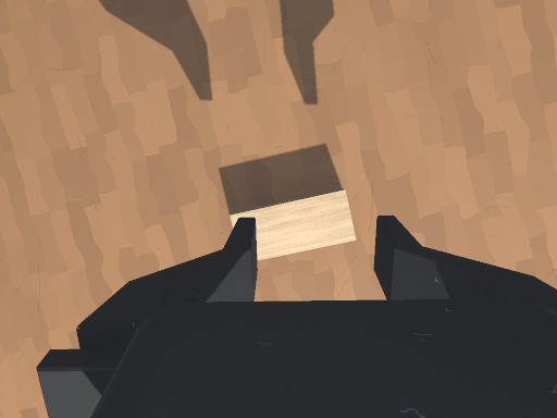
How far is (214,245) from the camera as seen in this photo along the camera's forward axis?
0.667ft

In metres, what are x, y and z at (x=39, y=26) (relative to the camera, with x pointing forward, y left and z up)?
(0.200, 0.109, 0.083)

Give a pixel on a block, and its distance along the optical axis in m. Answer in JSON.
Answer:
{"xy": [300, 223], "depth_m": 0.182}

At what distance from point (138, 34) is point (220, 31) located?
0.122ft

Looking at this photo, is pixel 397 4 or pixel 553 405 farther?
pixel 397 4

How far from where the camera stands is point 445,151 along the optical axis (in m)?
0.193

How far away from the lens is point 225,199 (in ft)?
0.660

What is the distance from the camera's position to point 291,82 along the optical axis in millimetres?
195

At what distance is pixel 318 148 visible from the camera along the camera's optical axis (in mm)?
196

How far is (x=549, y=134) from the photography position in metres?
0.189

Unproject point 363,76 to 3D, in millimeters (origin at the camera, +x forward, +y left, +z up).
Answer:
(192, -37, 58)

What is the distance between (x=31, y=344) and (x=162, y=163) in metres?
0.111

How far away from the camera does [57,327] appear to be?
212 millimetres

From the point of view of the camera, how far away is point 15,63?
202 millimetres

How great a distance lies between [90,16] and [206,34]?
2.10 inches

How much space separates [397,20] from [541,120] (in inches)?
2.96

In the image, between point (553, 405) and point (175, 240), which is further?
point (175, 240)
